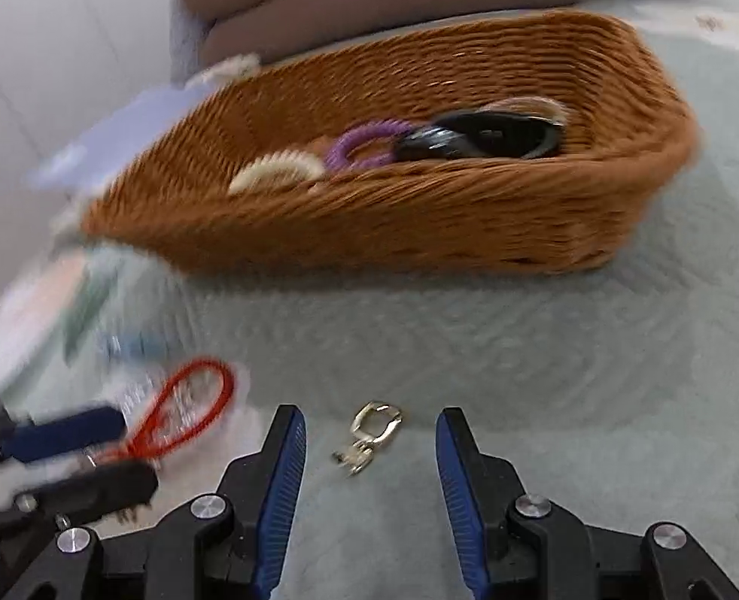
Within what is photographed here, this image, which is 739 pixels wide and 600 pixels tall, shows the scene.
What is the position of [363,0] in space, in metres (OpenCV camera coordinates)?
(-0.008, -0.419, 0.549)

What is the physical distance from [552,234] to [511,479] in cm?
8.6

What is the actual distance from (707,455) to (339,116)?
0.947 ft

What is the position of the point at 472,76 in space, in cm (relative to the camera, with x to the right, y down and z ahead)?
(6.3, -13.8, 25.6)

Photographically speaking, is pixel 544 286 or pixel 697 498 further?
pixel 544 286

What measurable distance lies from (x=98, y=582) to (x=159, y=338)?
18.3 centimetres

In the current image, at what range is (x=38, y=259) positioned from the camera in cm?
43.1

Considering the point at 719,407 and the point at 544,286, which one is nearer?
the point at 719,407

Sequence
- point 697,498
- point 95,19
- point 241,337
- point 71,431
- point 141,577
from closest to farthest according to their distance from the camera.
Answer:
point 141,577 < point 697,498 < point 71,431 < point 241,337 < point 95,19

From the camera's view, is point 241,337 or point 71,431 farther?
point 241,337

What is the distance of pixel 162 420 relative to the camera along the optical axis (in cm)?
18.2

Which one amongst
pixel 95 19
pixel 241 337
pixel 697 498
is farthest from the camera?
pixel 95 19

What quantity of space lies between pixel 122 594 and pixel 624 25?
11.29 inches

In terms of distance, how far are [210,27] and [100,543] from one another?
818mm

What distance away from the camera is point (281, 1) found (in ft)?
1.92

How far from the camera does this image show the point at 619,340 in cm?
13.9

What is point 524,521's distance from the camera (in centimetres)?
7.3

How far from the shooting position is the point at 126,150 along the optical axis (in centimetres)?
42.1

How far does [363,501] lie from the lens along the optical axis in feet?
0.43

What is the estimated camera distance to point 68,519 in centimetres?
11.2

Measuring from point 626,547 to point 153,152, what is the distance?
30.3cm

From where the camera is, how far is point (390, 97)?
28.2cm

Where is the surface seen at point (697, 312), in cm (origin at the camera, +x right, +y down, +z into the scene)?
(11.6, 0.4, 13.4)
